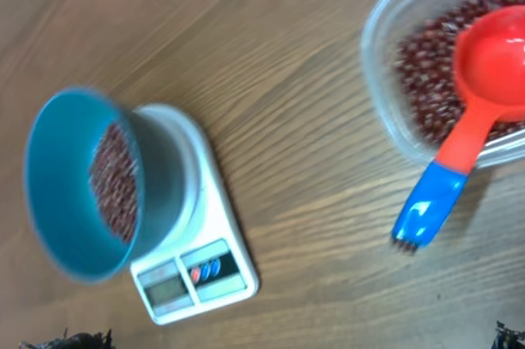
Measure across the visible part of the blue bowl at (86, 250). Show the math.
Physical size ~ 16.6 cm
Edges: (84, 90), (84, 280)
Size in pixels = 280 - 90 = 190 px
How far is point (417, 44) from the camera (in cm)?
25.6
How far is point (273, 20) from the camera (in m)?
0.346
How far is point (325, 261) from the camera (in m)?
0.344
